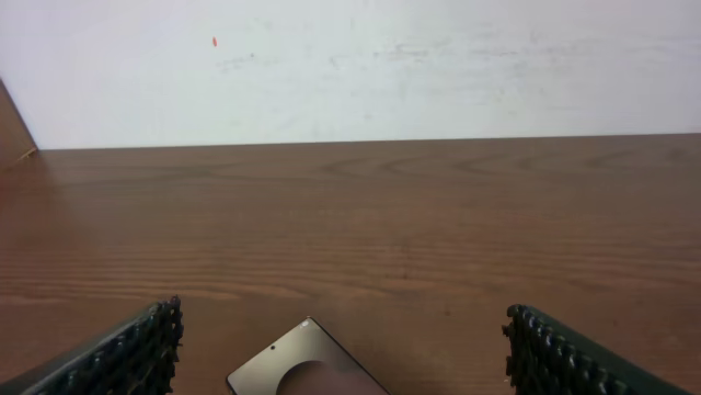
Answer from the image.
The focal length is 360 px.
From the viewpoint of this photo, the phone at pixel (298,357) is 26 centimetres away.
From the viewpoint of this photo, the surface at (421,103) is 59 centimetres away.
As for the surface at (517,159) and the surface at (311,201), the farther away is the surface at (517,159).
